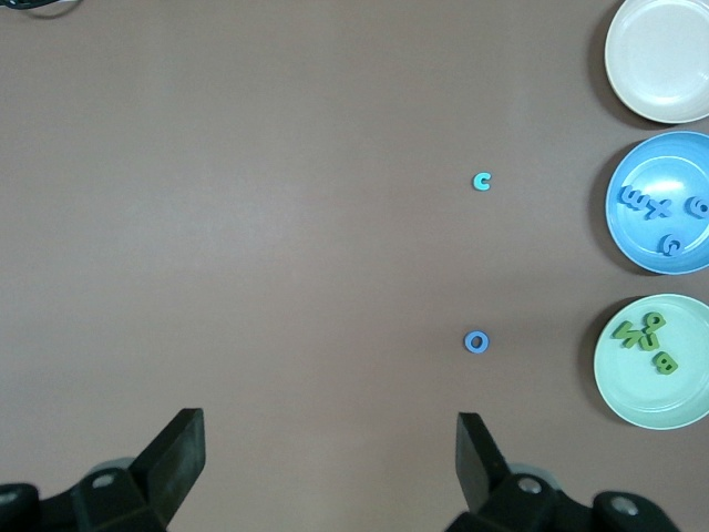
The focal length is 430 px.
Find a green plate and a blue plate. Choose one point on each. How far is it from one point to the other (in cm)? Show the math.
Green plate: pixel (654, 385), depth ~ 63.2 cm
Blue plate: pixel (658, 188), depth ~ 61.0 cm
Offset across the image ~ 28.7 cm
Depth offset = 63.2 - 61.0 = 2.2 cm
Distance = sqrt(offset across the image**2 + depth offset**2) = sqrt(28.7**2 + 2.2**2) = 28.8 cm
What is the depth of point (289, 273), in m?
0.640
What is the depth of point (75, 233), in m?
0.643
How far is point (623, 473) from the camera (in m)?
0.649
